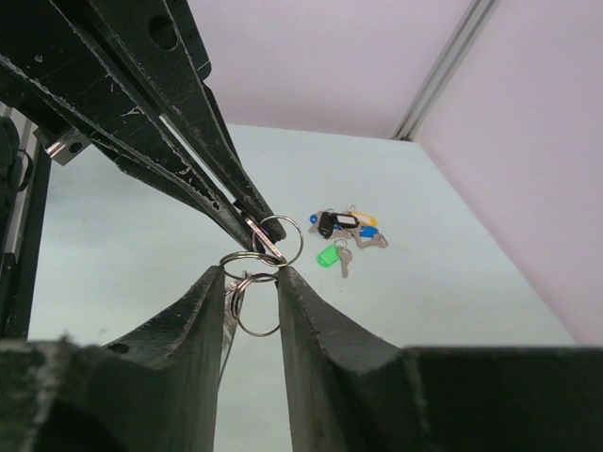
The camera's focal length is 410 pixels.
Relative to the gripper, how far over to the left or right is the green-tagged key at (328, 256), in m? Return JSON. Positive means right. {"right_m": 0.103}
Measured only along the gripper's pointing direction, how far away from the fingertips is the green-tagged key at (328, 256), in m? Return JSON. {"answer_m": 0.241}
